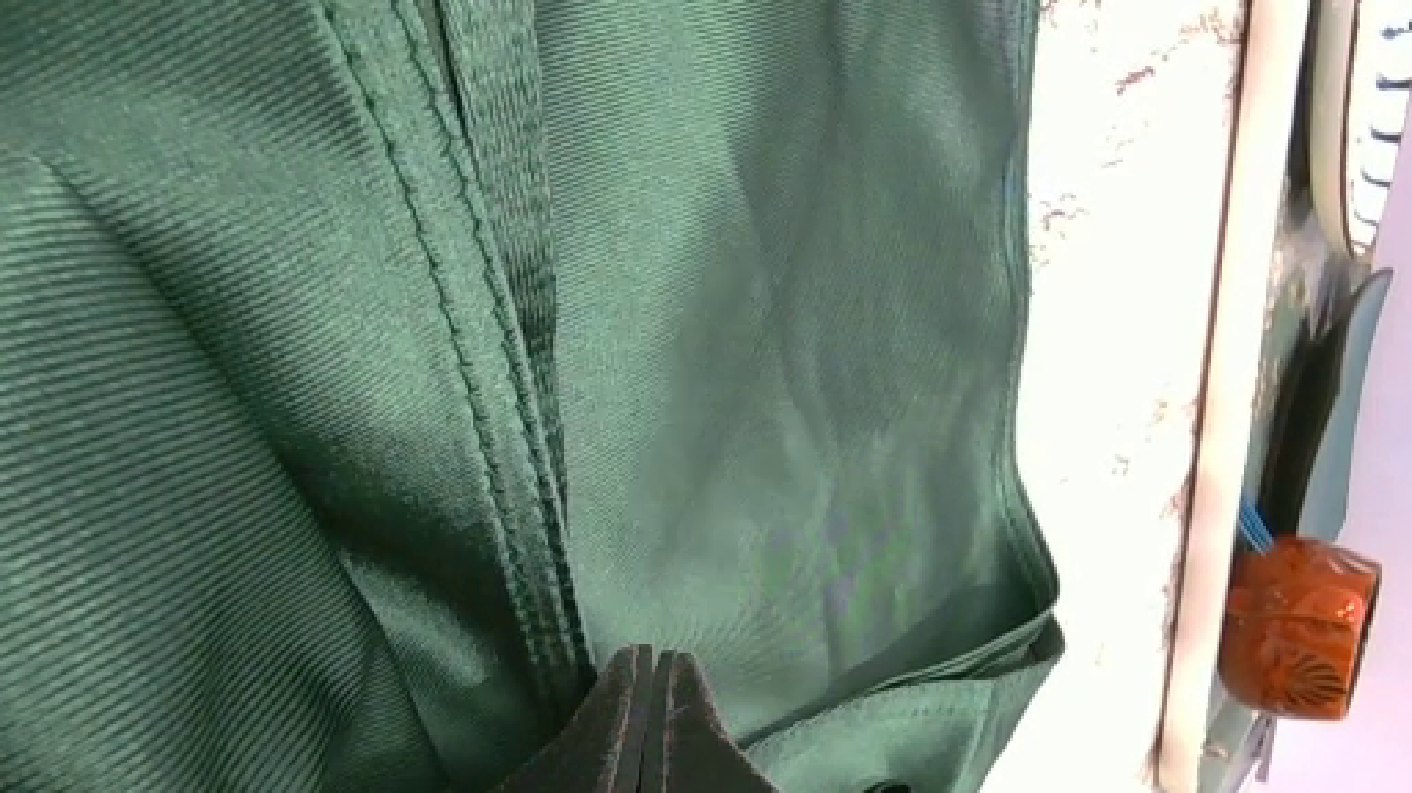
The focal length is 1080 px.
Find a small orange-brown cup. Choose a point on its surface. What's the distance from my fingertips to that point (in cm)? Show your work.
Where the fingertips would meet: pixel (654, 678), depth ≈ 14.9 cm
Small orange-brown cup: pixel (1303, 598), depth ≈ 44.9 cm
Ahead = object depth - fingertip depth = 44.9 - 14.9 = 30.0 cm
Right of the fingertips ≈ 25.9 cm
Down from the fingertips ≈ 0.5 cm
Straight-line distance = √(ahead² + right² + down²) = √(30.0² + 25.9² + 0.5²) = 39.6 cm
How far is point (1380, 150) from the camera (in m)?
0.530
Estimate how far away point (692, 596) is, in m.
0.166
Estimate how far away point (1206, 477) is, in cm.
42.9
